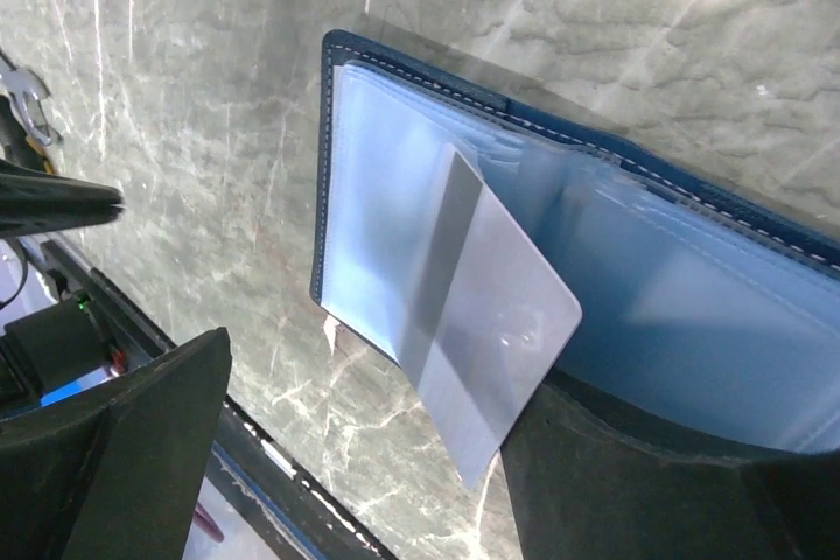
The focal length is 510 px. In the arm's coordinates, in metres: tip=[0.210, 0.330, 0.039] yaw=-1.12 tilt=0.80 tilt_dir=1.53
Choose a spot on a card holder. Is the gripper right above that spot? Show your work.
Card holder: pixel (718, 335)
Going straight down, the gripper lands at: (395, 315)
Offset right in the picture ≈ 0.082 m
Offset up in the picture ≈ 0.031 m, after correcting for the viewing angle (in raw pixels, the point is below the landing spot)
Picture right, in the arm's axes = (cos(yaw), sin(yaw)) = (cos(-1.12), sin(-1.12)) = (0.436, -0.900)
Picture up, in the arm's axes = (-sin(yaw), cos(yaw)) = (0.900, 0.436)
Move = offset right × picture right + offset up × picture up = 0.082 × (0.436, -0.900) + 0.031 × (0.900, 0.436) = (0.064, -0.060) m
New position = tip + move = (0.210, 0.330) + (0.064, -0.060) = (0.274, 0.270) m
Distance to move = √(0.064² + (-0.060)²) = 0.088 m
Lined up (within 0.02 m)? 0.088 ≥ 0.02, so no
